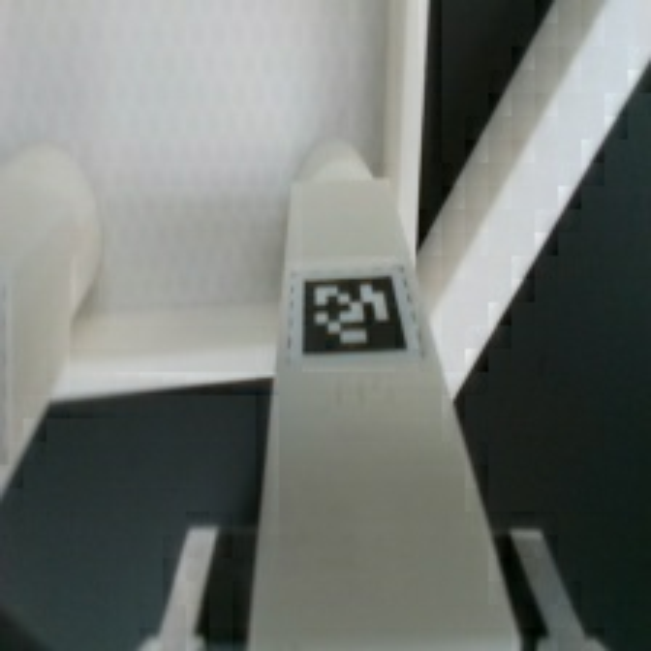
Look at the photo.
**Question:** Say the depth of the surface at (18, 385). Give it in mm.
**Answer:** about 124 millimetres

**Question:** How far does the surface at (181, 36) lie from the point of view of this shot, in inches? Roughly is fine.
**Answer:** about 6 inches

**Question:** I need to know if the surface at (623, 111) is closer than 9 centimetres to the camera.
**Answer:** no

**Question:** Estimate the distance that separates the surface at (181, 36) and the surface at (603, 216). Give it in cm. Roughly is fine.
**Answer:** about 17 centimetres

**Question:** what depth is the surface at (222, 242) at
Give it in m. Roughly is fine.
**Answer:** about 0.18 metres

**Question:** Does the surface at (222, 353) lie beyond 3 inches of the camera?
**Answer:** yes

